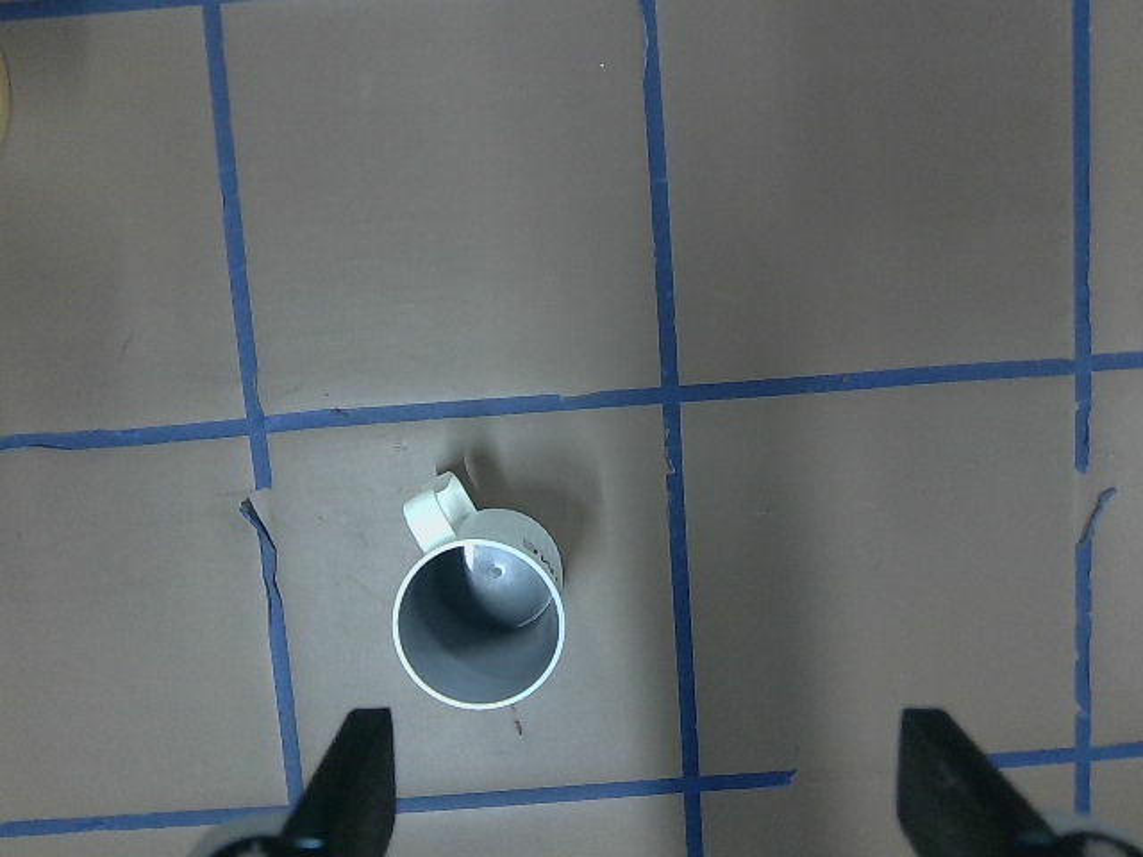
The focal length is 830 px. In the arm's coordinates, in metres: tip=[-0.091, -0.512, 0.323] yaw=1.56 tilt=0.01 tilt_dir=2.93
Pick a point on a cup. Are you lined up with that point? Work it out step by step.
Cup: at (477, 611)
Going straight down, the gripper lands at: (597, 477)
Error right in the image ≈ -0.071 m
Error up in the image ≈ -0.079 m
Image right, in the arm's axes = (cos(yaw), sin(yaw)) = (cos(1.56), sin(1.56)) = (0.011, 1.000)
Image up, in the arm's axes = (-sin(yaw), cos(yaw)) = (-1.000, 0.011)
Move = error right · image right + error up · image up = -0.071 · (0.011, 1.000) + (-0.079) · (-1.000, 0.011) = (0.078, -0.072) m
New position = tip + move = (-0.091, -0.512) + (0.078, -0.072) = (-0.013, -0.584) m
Distance to move = √(0.078² + (-0.072)²) = 0.106 m
Lined up (within 0.02 m)? 0.106 ≥ 0.02, so no
